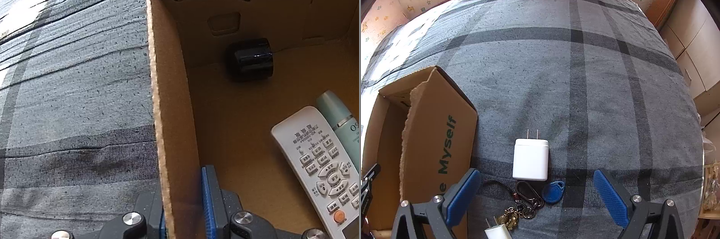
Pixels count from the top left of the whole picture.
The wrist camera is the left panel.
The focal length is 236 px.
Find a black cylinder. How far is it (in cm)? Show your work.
Position in the image: (251, 59)
Endpoints: (246, 39), (250, 80)
Size in the image = √((250 − 246)² + (80 − 39)²) = 41 px
Real size ≈ 3.8 cm
Depth = focal length × real size / size in the image = 236 × 3.8 / 41 = 21.9 cm
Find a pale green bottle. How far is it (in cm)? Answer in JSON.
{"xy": [348, 135], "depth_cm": 15.8}
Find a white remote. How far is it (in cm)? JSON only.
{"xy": [329, 181], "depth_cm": 14.7}
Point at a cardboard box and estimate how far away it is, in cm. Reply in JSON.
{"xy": [168, 154], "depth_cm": 9.4}
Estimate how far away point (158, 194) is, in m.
0.094
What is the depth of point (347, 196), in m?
0.140
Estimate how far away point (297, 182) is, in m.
0.172
